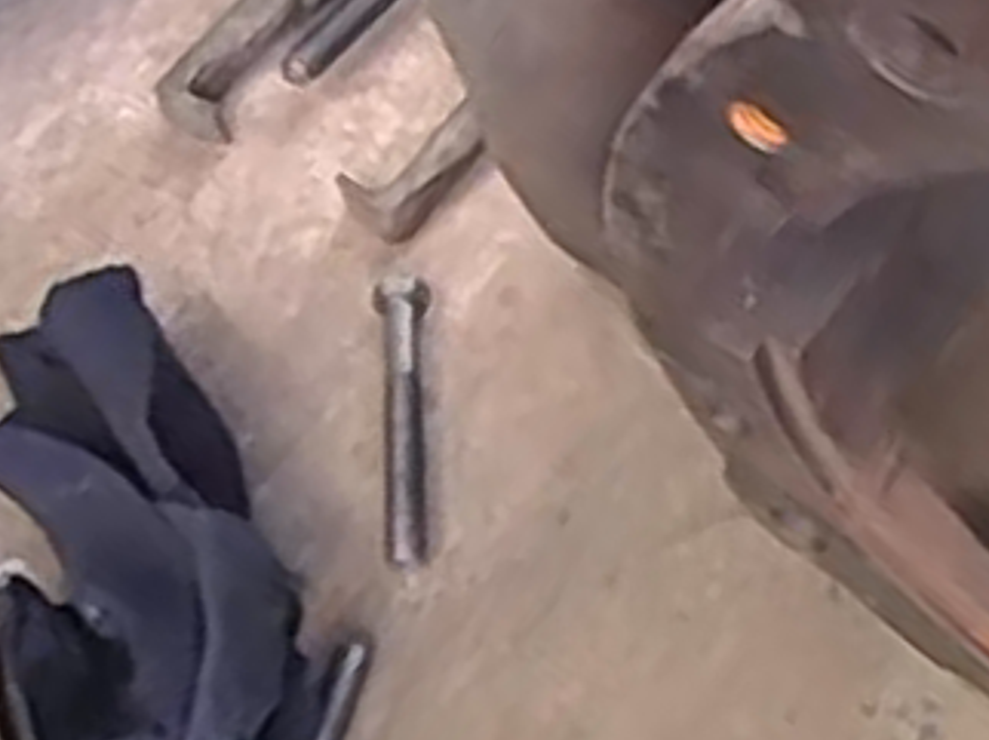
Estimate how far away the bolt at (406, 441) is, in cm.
56.3
